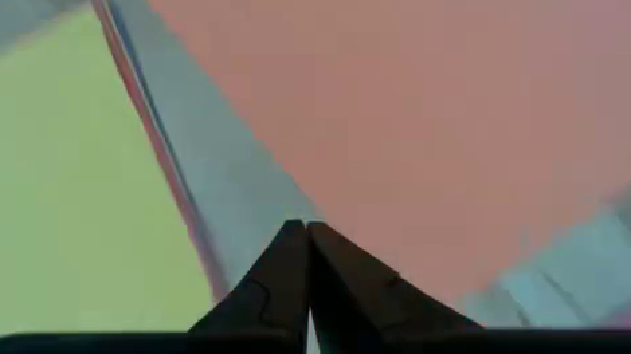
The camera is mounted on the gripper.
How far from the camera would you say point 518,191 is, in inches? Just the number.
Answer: 8.5
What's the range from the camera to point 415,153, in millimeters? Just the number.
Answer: 218
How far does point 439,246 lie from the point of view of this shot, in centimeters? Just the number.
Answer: 22.1
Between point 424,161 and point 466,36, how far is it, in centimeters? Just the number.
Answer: 6.1
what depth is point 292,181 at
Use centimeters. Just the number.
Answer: 22.4
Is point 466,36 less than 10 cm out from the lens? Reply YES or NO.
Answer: NO
